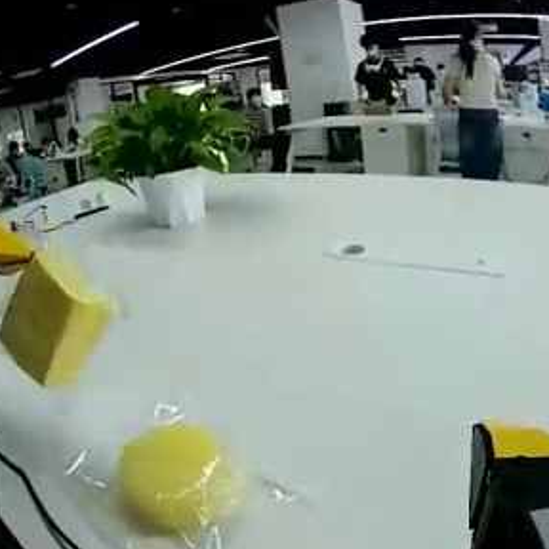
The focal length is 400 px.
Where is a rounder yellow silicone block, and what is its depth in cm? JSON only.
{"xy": [178, 481], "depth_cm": 22.9}
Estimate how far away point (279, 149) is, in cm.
471.6
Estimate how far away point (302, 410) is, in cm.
32.9
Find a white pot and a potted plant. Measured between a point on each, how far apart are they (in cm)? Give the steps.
White pot: pixel (174, 195), depth ≈ 88.2 cm
Potted plant: pixel (161, 143), depth ≈ 78.5 cm
Difference in the image plane ≈ 9.4 cm
Depth difference = 88.2 − 78.5 = 9.7 cm
Distance = √(difference in the image plane² + depth difference²) = √(9.4² + 9.7²) = 13.5 cm
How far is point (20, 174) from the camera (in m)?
5.328
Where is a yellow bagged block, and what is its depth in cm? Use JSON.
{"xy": [54, 321], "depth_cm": 25.2}
